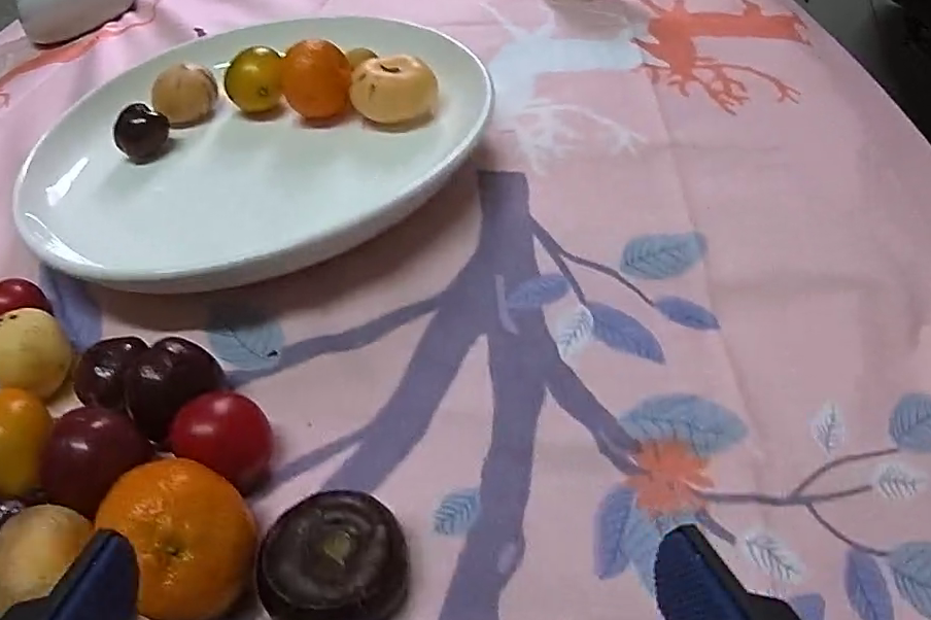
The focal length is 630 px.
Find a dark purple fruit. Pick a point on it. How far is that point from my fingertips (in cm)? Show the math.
Where the fingertips would meet: pixel (406, 531), depth ~ 12.9 cm
Dark purple fruit: pixel (332, 567), depth ~ 16.1 cm
Forward = object depth - fingertip depth = 16.1 - 12.9 = 3.2 cm
Right of the fingertips ~ -2.0 cm
Down from the fingertips ~ 2.0 cm
Distance = sqrt(forward**2 + right**2 + down**2) = sqrt(3.2**2 + (-2.0)**2 + 2.0**2) = 4.3 cm
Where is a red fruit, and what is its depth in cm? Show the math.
Position in the image: (222, 433)
Edges: (180, 409), (270, 458)
Span in the image = sqrt((270 - 180)**2 + (458 - 409)**2) = 102 px
Physical span ~ 3.2 cm
Distance from the camera = focal length * physical span / span in the image = 630 * 3.2 / 102 = 19.8 cm
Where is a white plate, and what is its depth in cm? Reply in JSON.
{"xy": [245, 201], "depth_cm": 29.5}
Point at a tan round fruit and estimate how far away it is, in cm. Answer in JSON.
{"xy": [34, 549], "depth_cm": 14.5}
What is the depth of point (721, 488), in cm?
17.8
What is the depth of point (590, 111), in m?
0.326
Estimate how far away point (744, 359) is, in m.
0.209
